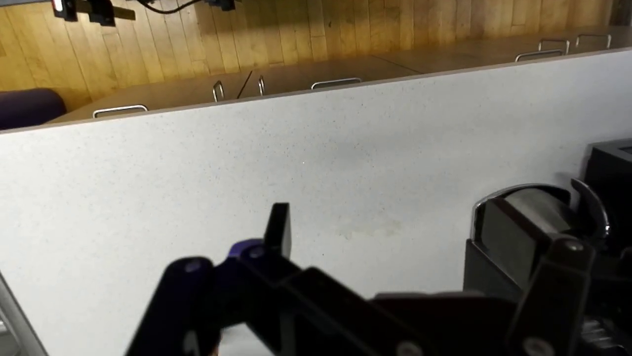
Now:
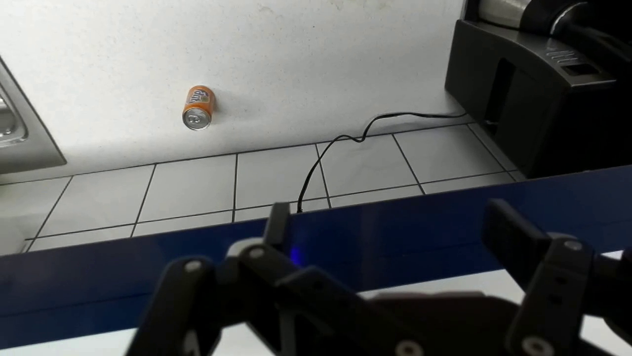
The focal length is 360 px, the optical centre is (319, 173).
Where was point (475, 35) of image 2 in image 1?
[484, 263]
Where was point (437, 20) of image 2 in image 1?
[447, 240]
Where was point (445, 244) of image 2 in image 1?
out of view
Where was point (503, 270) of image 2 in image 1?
out of view
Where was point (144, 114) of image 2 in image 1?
hidden
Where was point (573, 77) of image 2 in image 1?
out of view
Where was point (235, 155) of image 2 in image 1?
out of view
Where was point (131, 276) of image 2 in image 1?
out of view
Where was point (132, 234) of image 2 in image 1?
out of view
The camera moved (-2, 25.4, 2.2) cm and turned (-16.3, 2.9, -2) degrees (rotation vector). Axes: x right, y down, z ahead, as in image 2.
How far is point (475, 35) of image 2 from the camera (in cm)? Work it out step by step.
In image 1: (484, 263)
Lens distortion: small
With the camera's turn undone = (484, 263) rotated by (16.3, -2.9, 2) degrees = (456, 163)
Shift in y = 163 - 35 = 128 px
Pixels from centre = 163 - 173 = -10 px
Depth = (focal length · move down - pixels from centre · move ahead) / shift = (360 · 25.4 - (-10) · 2.2) / 128 = (9144 - (-22)) / 128 = 9166 / 128 = 71.6 cm
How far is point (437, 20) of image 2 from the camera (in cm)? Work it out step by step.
In image 1: (447, 240)
Lens distortion: small
With the camera's turn undone = (447, 240) rotated by (16.3, -2.9, 2) degrees = (425, 140)
Shift in y = 140 - 20 = 120 px
Pixels from centre = 140 - 173 = -33 px
Depth = (focal length · move down - pixels from centre · move ahead) / shift = (360 · 25.4 - (-33) · 2.2) / 120 = (9144 - (-72.6)) / 120 = 9216.6 / 120 = 76.8 cm
